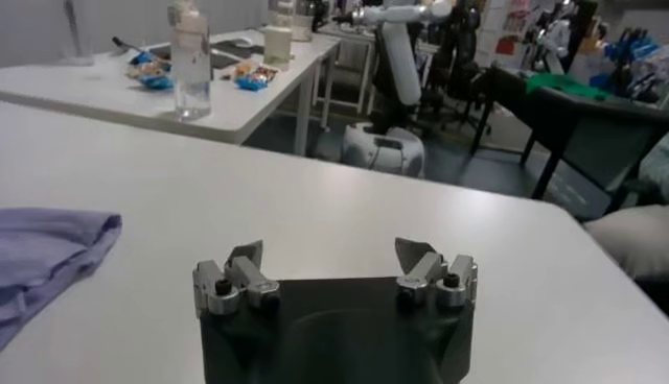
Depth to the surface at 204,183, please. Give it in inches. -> 19.0 inches
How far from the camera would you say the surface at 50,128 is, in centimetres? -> 55.1 centimetres
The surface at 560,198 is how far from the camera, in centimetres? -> 258.7 centimetres
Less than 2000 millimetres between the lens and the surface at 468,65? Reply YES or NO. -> NO
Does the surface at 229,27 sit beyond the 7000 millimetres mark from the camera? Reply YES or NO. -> NO
